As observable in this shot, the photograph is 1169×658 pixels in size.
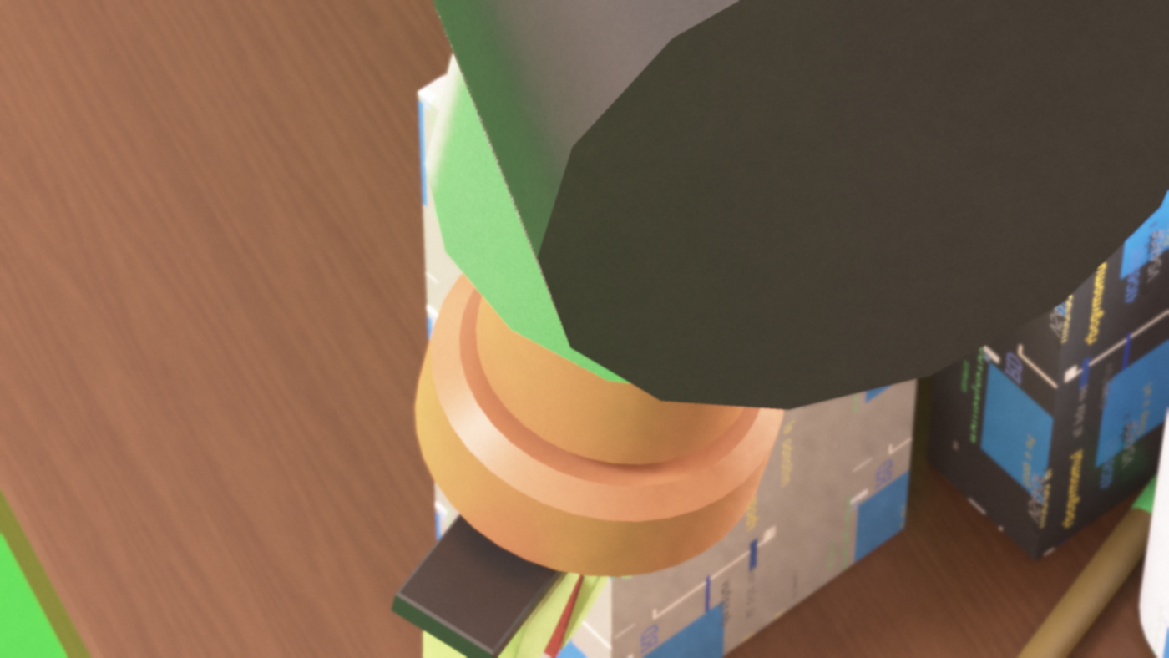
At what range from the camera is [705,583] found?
1134 mm

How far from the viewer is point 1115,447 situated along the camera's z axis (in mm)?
1169

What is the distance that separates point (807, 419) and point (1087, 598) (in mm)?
93

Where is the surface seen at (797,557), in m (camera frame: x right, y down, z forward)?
(0.050, 0.054, 1.158)

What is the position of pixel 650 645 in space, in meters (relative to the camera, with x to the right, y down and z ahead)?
(0.015, 0.073, 1.134)

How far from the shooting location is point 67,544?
118.5 cm

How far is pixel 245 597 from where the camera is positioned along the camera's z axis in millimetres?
1175

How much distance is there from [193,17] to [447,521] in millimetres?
197

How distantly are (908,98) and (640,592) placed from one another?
44.0cm

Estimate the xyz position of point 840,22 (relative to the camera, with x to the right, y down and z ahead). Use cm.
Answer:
(3.5, -4.2, 66.8)

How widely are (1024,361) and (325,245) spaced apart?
202 mm

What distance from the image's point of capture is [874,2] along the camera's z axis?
0.67 m

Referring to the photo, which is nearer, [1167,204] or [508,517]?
[508,517]

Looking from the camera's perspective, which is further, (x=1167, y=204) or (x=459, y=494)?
(x=1167, y=204)

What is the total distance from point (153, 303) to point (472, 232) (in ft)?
1.58

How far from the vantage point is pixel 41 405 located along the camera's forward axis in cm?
121.2

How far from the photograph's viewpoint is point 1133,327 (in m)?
1.14

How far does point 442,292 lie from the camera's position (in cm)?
109.1

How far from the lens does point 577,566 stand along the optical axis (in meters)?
0.82

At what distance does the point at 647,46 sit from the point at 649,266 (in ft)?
0.14
